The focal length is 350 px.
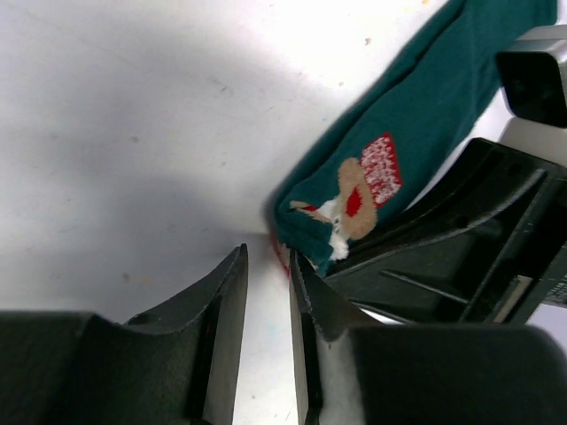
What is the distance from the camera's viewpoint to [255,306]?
0.180 m

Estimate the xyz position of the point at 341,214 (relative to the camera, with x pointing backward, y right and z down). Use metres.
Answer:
(-0.175, 0.030, 0.000)

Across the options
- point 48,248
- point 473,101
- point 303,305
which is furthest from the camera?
point 473,101

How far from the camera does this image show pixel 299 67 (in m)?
0.140

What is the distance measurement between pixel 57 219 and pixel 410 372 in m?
0.112

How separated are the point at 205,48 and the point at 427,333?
0.112 meters

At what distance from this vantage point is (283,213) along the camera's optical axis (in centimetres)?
15.8

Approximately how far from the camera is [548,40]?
162mm

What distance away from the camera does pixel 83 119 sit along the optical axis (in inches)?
3.98

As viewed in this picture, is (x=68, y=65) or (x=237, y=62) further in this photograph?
(x=237, y=62)

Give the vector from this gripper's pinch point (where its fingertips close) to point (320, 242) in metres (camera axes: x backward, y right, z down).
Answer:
(-0.016, 0.024, -0.005)

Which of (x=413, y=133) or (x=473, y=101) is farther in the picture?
(x=473, y=101)

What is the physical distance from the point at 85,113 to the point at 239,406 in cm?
18.2

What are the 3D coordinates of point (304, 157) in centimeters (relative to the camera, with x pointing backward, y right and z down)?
(-16.1, 1.0, -2.7)

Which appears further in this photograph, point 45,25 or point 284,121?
point 284,121

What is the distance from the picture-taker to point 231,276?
10.9 centimetres

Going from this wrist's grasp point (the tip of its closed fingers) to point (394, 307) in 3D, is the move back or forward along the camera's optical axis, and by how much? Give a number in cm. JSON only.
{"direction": "forward", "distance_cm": 4.3}

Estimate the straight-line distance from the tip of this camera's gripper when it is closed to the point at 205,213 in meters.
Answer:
0.032

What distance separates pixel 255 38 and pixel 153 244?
0.085 meters

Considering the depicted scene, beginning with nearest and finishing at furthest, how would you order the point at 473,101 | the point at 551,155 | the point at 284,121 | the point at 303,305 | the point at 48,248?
the point at 303,305 < the point at 48,248 < the point at 284,121 < the point at 551,155 < the point at 473,101

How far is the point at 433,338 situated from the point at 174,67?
0.110 meters

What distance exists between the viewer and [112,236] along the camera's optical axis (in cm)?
12.0

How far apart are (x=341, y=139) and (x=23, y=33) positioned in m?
0.126

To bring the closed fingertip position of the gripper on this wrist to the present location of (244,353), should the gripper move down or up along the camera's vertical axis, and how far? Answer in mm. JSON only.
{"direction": "down", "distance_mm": 59}

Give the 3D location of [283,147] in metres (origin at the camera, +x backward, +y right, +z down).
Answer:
(-0.151, 0.001, -0.029)

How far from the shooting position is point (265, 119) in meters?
0.140

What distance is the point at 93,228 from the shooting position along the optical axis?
0.115 metres
